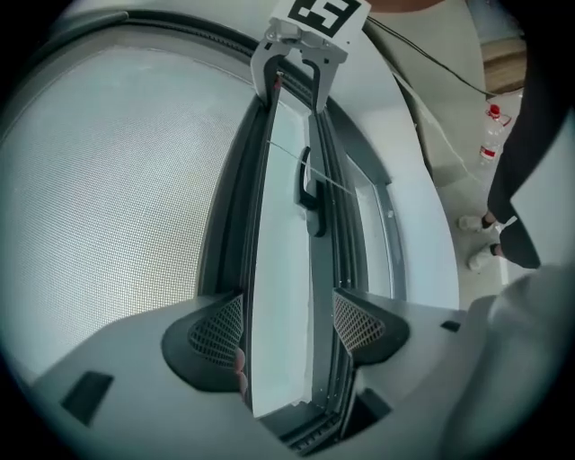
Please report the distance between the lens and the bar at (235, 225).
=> I'd estimate 11 cm.
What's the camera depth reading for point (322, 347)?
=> It's roughly 17 cm from the lens.
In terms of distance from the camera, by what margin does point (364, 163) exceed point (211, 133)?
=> That's about 47 cm.
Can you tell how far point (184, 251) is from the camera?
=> The depth is 13 cm.
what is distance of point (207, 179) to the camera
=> Approximately 17 cm.
